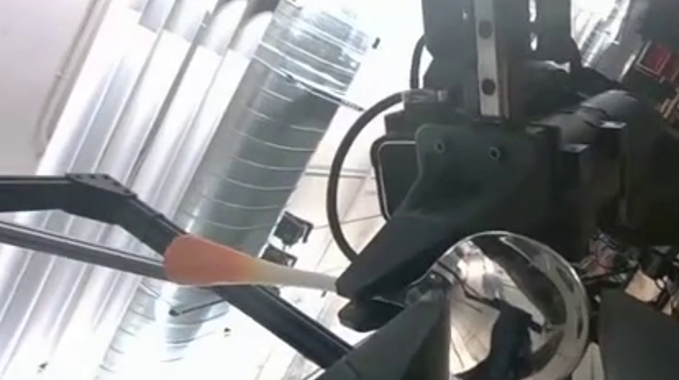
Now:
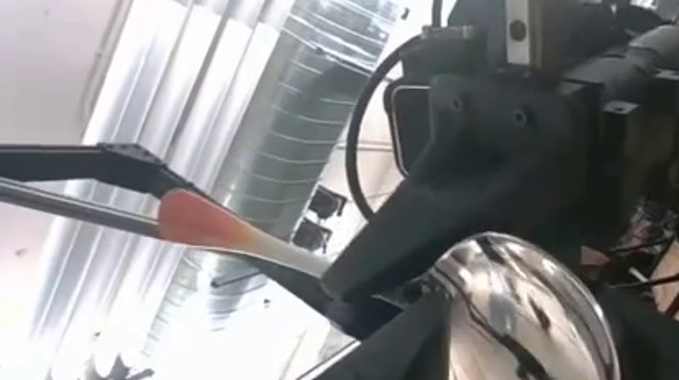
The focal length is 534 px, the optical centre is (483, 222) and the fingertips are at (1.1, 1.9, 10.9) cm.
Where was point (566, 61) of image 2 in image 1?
[529, 118]
